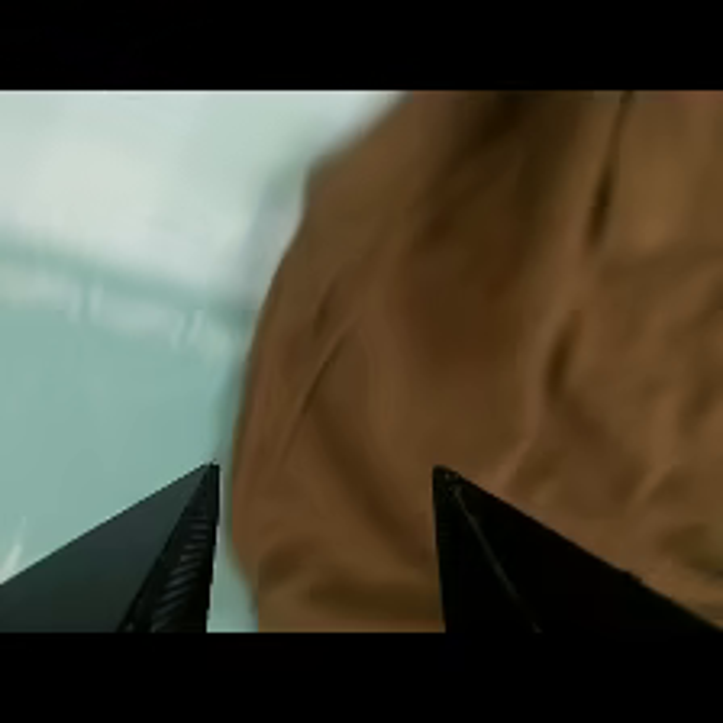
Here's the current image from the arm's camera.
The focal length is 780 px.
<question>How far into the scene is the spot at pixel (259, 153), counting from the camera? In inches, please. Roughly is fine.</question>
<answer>About 10 inches.</answer>
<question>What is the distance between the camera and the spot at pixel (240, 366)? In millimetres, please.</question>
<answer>About 280 millimetres.</answer>
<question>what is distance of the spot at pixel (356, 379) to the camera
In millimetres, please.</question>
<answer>About 292 millimetres.</answer>
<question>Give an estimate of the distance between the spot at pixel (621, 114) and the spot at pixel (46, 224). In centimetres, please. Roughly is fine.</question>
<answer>About 20 centimetres.</answer>
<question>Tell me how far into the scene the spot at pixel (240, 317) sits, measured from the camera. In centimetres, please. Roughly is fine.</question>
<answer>About 27 centimetres.</answer>
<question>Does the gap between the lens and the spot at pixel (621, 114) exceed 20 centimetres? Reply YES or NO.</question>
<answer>YES.</answer>
